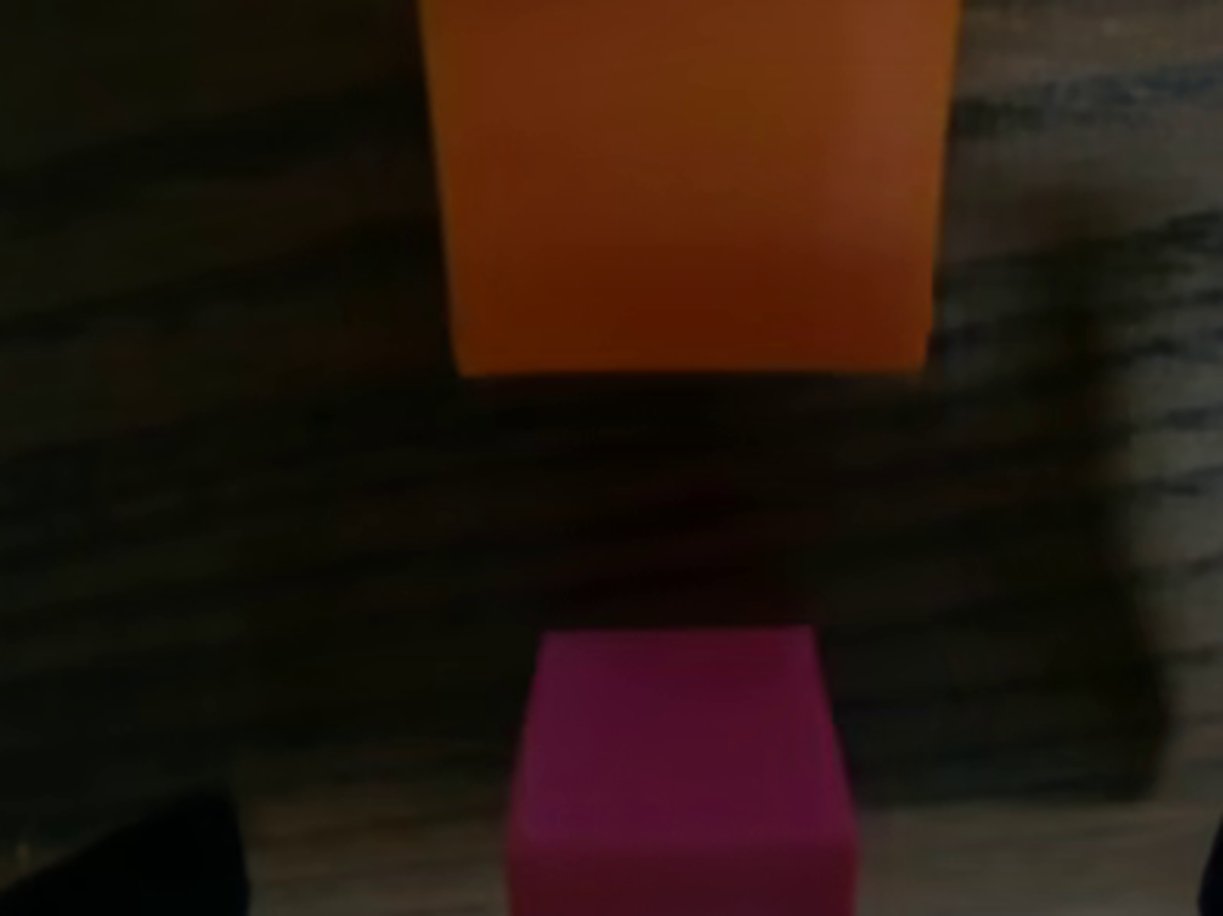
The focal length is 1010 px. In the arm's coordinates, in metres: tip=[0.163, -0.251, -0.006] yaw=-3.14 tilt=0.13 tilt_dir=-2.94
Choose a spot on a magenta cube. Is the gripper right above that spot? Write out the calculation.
Magenta cube: pixel (679, 830)
Going straight down, the gripper lands at: (708, 796)
Gap right in the image ≈ -0.004 m
Gap up in the image ≈ 0.022 m (measured parallel to the ground, though from here the point appears below the landing spot)
Image right, in the arm's axes = (cos(yaw), sin(yaw)) = (cos(-3.14), sin(-3.14)) = (-1.000, -0.002)
Image up, in the arm's axes = (-sin(yaw), cos(yaw)) = (0.002, -1.000)
Move = gap right × image right + gap up × image up = -0.004 × (-1.000, -0.002) + 0.022 × (0.002, -1.000) = (0.004, -0.022) m
Goal = tip + move = (0.163, -0.251) + (0.004, -0.022) = (0.167, -0.273) m
Length of the move = √(0.004² + (-0.022)²) = 0.022 m
Lined up (within 0.02 m)? 0.022 ≥ 0.02, so no
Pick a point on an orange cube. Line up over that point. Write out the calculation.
Orange cube: pixel (692, 146)
Going straight down, the gripper lands at: (708, 796)
Gap right in the image ≈ -0.002 m
Gap up in the image ≈ 0.068 m
Image right, in the arm's axes = (cos(yaw), sin(yaw)) = (cos(-3.14), sin(-3.14)) = (-1.000, -0.002)
Image up, in the arm's axes = (-sin(yaw), cos(yaw)) = (0.002, -1.000)
Move = gap right × image right + gap up × image up = -0.002 × (-1.000, -0.002) + 0.068 × (0.002, -1.000) = (0.002, -0.068) m
Goal = tip + move = (0.163, -0.251) + (0.002, -0.068) = (0.165, -0.319) m
Length of the move = √(0.002² + (-0.068)²) = 0.068 m
Lined up to begin with (within 0.02 m)? 0.068 ≥ 0.02, so no
